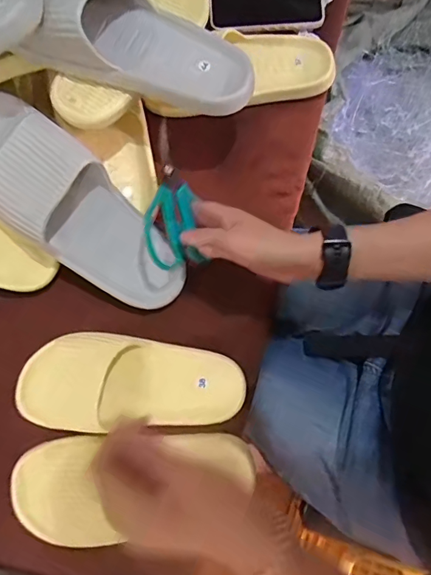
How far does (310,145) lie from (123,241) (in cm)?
26.9

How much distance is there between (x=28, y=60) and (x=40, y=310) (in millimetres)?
282

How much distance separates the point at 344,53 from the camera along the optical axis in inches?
32.67

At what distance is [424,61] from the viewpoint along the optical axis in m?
0.903

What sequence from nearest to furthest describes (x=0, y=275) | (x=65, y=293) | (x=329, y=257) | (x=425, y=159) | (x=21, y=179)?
(x=329, y=257), (x=21, y=179), (x=0, y=275), (x=65, y=293), (x=425, y=159)

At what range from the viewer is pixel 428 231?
1.254ft

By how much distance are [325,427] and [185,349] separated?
175mm

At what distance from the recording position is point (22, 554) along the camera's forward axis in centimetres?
50.0

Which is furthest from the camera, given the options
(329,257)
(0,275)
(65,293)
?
(65,293)

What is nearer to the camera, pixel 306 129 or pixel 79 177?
pixel 79 177

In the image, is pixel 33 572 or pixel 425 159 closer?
pixel 33 572

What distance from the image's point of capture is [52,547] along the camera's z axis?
497 millimetres

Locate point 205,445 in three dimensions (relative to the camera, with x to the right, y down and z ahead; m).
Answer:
(-0.009, 0.163, 0.485)

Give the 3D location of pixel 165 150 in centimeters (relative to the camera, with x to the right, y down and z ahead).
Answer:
(-5.3, -14.7, 47.5)

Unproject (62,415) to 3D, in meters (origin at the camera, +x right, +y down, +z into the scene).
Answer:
(-0.159, 0.133, 0.498)

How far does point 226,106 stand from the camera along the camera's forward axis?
1.489 ft

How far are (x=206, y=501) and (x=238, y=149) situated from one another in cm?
39.7

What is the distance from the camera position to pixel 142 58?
1.493ft

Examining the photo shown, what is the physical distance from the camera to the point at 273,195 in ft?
1.820

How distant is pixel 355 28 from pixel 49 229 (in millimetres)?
758

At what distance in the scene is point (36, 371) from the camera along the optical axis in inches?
19.96

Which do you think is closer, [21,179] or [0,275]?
[21,179]

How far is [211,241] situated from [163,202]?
0.086 m
